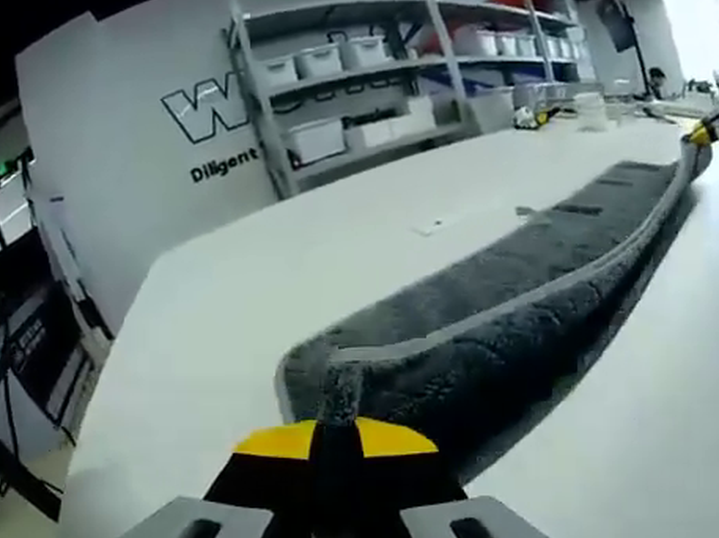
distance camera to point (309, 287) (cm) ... 37.8
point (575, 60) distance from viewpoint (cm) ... 300.2
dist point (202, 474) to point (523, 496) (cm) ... 18.7
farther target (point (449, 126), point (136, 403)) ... point (449, 126)
